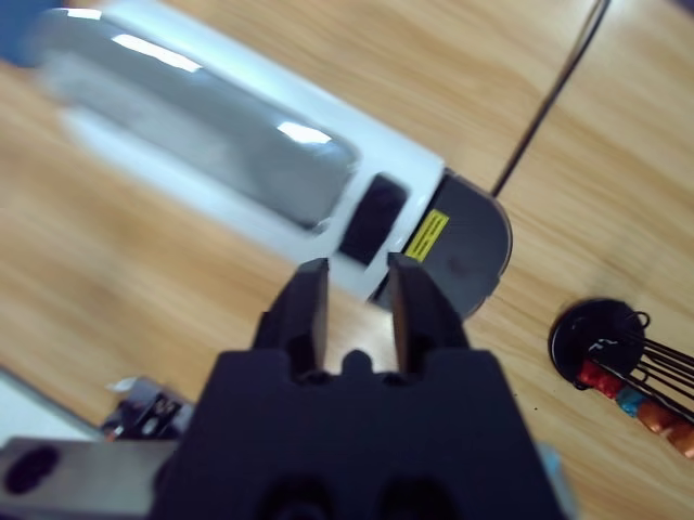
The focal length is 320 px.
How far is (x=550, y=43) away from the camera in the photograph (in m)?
0.337

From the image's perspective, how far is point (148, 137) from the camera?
0.163 meters

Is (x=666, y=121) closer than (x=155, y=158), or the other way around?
(x=155, y=158)

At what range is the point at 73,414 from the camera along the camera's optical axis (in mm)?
443

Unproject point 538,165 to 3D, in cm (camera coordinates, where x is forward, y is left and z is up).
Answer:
(35.9, -20.4, 12.3)

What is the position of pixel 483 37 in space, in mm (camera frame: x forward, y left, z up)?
(340, -135, 254)

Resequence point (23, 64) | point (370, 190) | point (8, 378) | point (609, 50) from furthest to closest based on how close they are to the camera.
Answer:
point (8, 378) > point (23, 64) > point (609, 50) > point (370, 190)

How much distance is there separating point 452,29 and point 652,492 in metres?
0.632

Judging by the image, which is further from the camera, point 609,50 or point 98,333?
point 98,333

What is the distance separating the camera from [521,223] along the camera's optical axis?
371 mm

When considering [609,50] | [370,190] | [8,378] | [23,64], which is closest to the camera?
[370,190]

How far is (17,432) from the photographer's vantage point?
0.456 metres

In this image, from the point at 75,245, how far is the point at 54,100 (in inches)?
6.94

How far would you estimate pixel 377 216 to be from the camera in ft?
0.524

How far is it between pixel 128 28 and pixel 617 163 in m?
0.450

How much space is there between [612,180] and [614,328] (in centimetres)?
17.0

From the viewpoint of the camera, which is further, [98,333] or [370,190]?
[98,333]

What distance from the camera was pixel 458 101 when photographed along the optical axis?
13.87 inches

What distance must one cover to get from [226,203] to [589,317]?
0.406 metres

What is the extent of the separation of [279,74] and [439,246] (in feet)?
0.447

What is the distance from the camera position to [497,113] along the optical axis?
13.86 inches

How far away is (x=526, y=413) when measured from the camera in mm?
407

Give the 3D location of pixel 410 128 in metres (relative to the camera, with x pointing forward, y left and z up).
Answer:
(0.360, -0.061, 0.164)
